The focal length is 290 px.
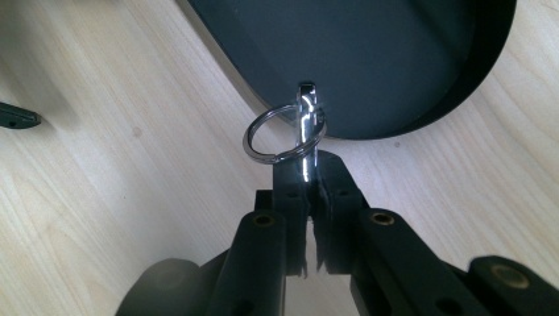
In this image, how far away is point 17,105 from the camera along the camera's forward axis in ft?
0.584

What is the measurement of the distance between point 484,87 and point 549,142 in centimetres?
5.4

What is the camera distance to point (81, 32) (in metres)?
0.176

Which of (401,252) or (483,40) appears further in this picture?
(483,40)

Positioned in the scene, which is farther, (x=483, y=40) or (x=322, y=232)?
(x=483, y=40)

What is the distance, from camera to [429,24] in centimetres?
17.3

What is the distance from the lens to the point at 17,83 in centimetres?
17.8

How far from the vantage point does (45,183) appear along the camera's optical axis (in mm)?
179

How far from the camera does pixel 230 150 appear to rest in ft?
0.583

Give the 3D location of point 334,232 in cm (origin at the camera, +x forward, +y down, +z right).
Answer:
(8.0, 2.1, 1.6)

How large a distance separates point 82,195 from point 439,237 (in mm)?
227

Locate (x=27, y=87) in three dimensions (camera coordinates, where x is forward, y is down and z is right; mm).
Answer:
(178, -45, -157)

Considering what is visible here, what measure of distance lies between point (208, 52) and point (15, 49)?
0.121 metres

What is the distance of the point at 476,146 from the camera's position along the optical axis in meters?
0.178

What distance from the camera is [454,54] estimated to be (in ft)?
0.569

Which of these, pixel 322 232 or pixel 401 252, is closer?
pixel 401 252

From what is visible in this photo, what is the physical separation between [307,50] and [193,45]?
7.1 centimetres

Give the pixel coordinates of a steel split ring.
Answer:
(284, 136)
